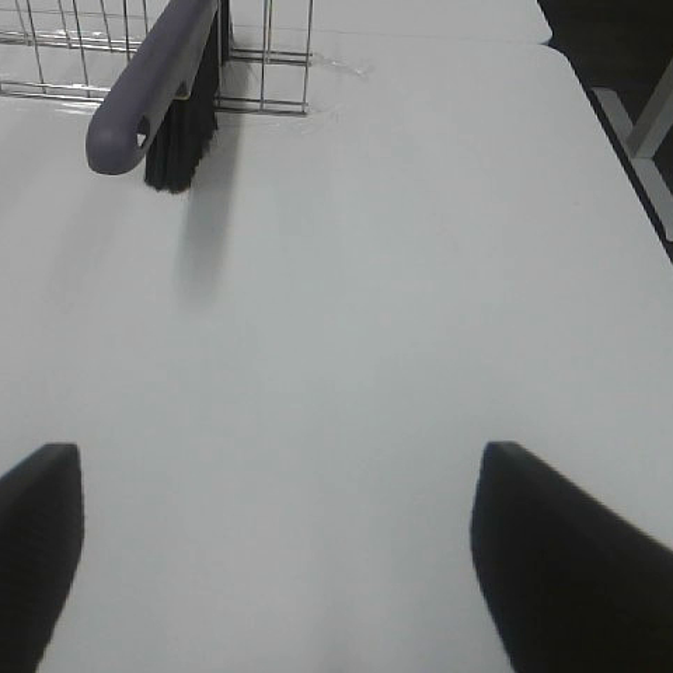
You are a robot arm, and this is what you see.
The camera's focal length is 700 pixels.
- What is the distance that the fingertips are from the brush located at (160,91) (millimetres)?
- 316 millimetres
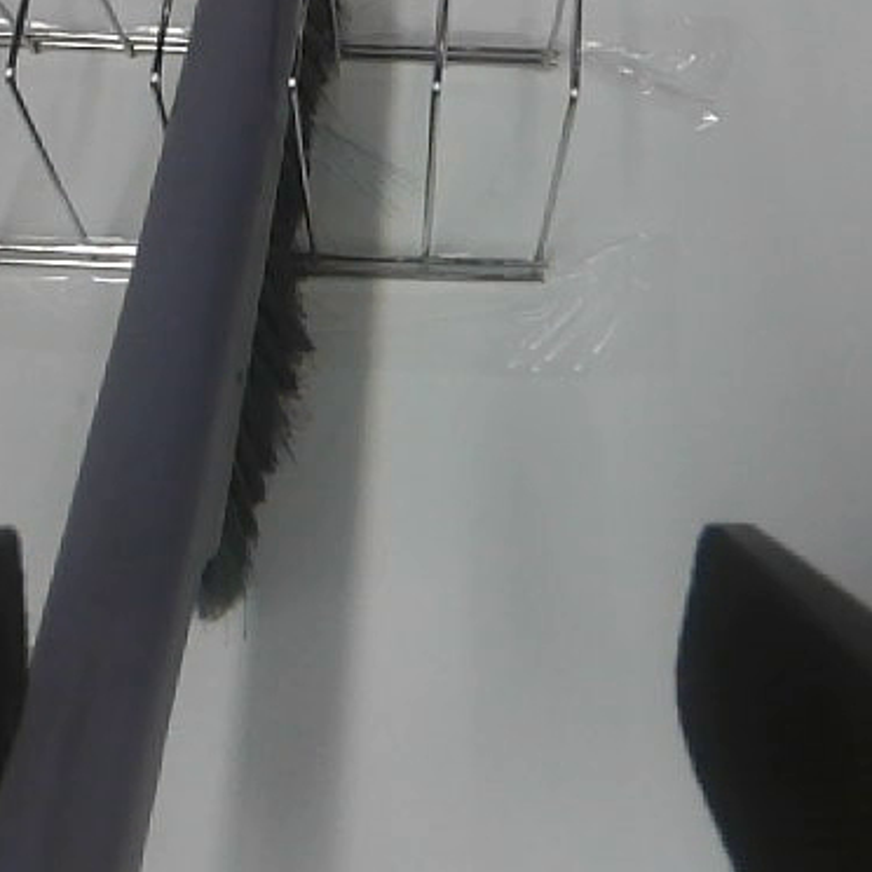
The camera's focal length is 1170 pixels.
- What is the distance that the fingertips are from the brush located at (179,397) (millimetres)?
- 137 millimetres
